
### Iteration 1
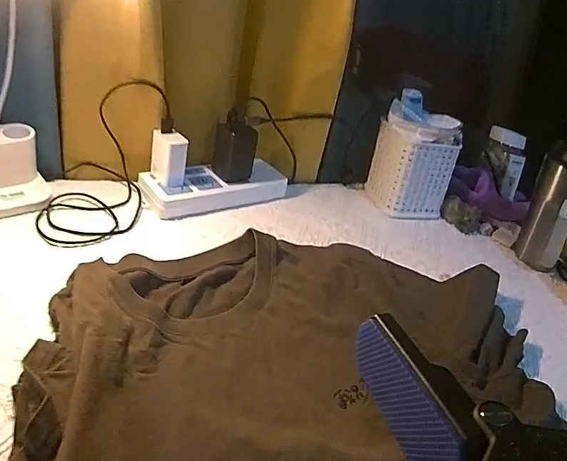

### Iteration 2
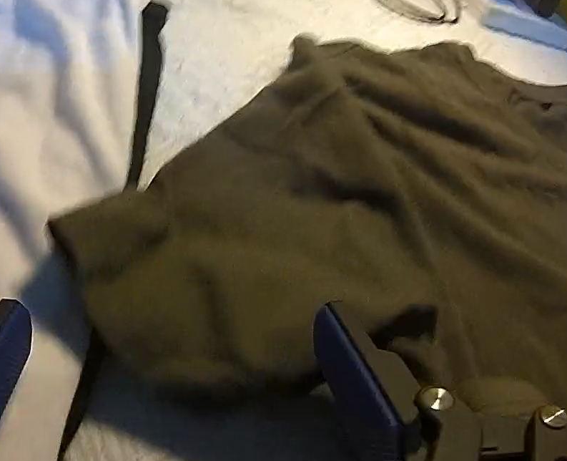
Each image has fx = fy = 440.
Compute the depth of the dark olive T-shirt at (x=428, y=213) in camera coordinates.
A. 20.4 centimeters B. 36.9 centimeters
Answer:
A
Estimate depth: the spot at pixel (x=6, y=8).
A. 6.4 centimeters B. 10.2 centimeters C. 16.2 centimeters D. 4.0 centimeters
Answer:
C
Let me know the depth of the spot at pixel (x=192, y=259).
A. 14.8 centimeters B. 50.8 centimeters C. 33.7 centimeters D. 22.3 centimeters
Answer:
A
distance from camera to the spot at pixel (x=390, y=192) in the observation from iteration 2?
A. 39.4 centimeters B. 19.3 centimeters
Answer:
B
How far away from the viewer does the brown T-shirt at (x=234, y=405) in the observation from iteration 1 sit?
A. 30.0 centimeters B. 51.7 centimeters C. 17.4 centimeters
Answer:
A
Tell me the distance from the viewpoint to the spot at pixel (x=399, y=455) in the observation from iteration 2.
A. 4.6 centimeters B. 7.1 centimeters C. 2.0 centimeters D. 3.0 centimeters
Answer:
B
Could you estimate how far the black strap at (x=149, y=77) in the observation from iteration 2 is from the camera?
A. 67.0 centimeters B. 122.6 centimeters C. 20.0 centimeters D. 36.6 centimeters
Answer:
C
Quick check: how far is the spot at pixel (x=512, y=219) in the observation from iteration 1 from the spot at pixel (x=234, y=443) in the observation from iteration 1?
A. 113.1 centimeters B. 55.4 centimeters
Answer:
B
